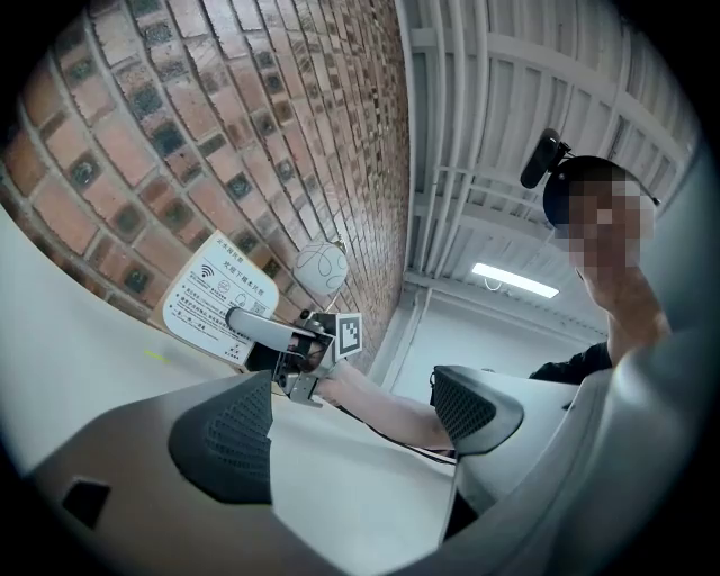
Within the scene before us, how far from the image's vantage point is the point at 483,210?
1.662m

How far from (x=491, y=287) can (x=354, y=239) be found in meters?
2.946

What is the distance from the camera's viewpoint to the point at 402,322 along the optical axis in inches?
124.06

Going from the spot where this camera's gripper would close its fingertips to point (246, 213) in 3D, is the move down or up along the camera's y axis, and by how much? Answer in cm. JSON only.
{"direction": "up", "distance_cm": 19.8}

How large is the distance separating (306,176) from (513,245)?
2716mm

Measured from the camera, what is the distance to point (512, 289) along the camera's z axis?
7.499 ft

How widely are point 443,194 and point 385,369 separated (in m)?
2.740

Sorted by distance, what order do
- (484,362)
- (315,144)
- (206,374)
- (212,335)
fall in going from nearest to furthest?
1. (212,335)
2. (206,374)
3. (315,144)
4. (484,362)

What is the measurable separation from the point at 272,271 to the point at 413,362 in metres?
2.837

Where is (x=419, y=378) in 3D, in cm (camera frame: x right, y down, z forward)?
(103.1, 155.5, 247.2)

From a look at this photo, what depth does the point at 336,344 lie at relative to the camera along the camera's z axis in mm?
222

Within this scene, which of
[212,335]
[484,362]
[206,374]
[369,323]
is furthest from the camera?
[484,362]

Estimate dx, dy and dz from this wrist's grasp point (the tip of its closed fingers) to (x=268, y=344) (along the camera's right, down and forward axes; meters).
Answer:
(-0.110, 0.018, 0.070)

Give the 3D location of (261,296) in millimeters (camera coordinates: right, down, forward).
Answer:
(-118, 17, 199)

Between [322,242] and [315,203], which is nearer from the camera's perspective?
[322,242]

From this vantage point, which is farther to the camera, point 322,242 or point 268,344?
point 322,242

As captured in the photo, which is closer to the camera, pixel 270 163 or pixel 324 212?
pixel 270 163

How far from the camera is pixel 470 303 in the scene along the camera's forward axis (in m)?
2.576

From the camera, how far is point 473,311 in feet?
9.263

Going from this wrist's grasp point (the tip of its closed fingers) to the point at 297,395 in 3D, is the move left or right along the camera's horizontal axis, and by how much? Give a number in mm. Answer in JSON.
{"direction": "left", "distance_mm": 86}

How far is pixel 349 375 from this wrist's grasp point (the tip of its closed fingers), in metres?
0.184

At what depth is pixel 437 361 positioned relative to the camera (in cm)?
254.9

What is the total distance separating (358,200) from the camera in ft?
2.264

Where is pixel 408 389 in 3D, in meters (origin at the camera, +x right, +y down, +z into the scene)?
(0.854, 1.714, 2.411)

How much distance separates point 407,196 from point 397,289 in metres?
1.460

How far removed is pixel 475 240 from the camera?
212.2 cm

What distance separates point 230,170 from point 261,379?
35.9 cm
